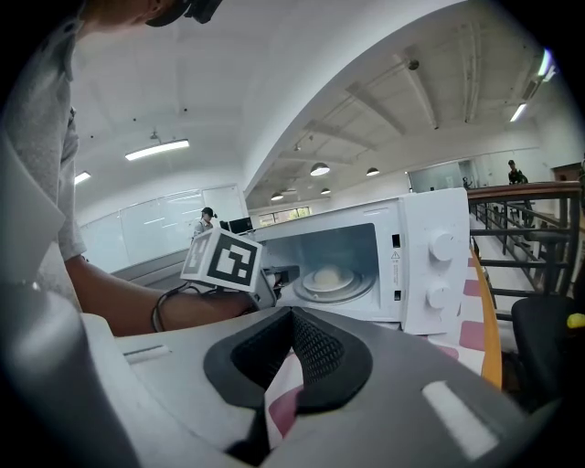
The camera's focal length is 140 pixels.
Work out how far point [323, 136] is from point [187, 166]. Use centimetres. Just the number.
375
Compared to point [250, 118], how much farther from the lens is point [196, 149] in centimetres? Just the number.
57
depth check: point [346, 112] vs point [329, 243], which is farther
point [346, 112]
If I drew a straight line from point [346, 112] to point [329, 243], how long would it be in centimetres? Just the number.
407
